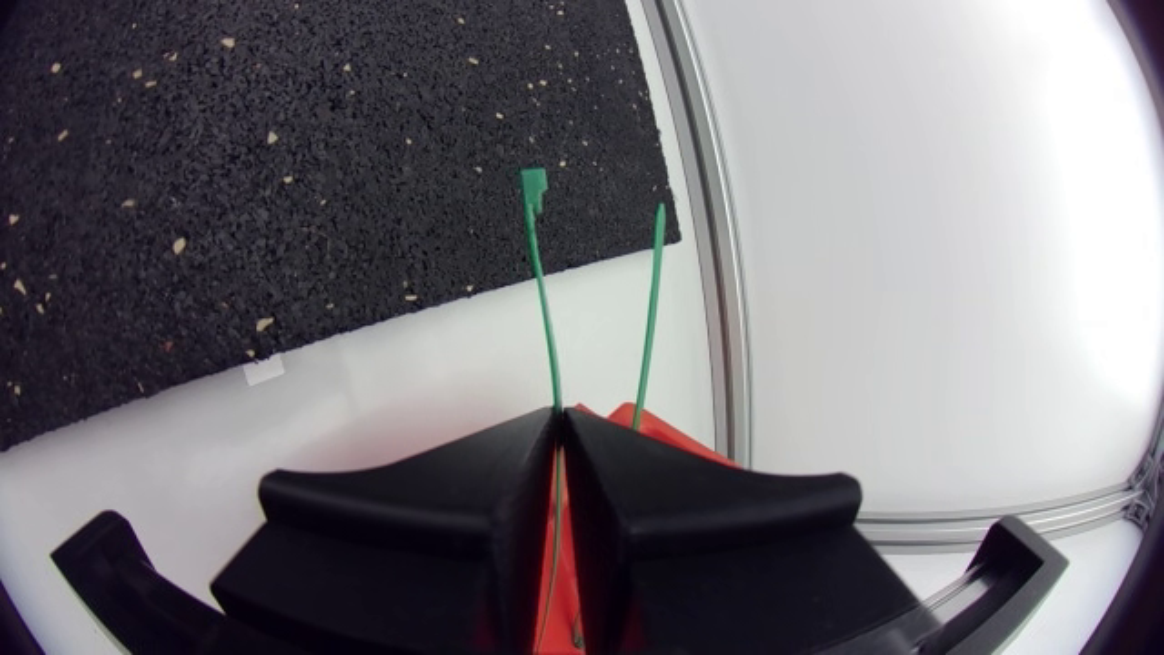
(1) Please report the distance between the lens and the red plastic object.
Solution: The camera is 21.3 centimetres from the red plastic object.
